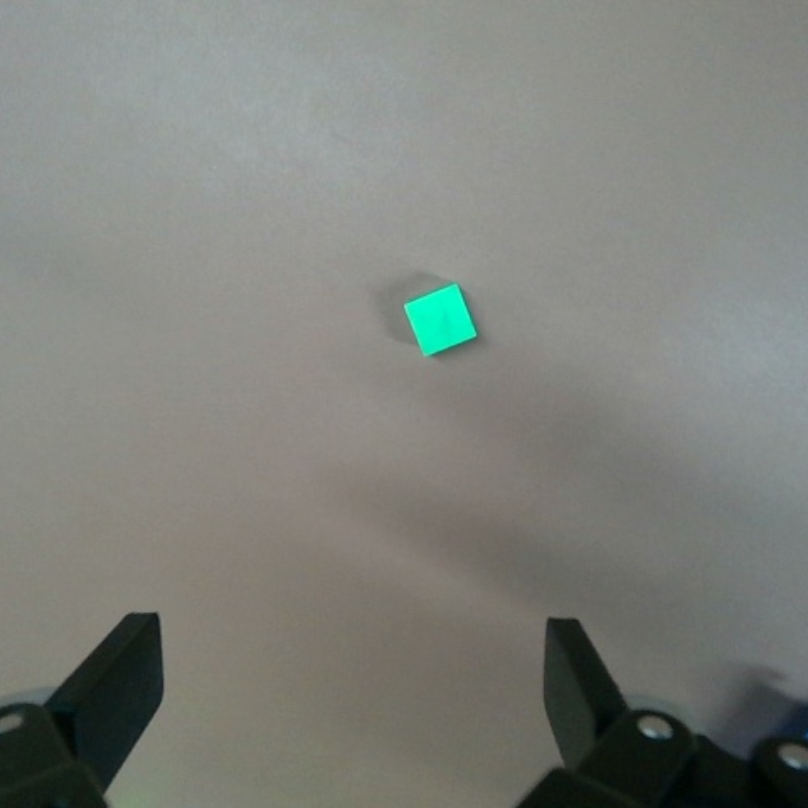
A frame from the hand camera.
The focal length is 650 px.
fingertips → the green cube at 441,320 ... 0.256 meters.
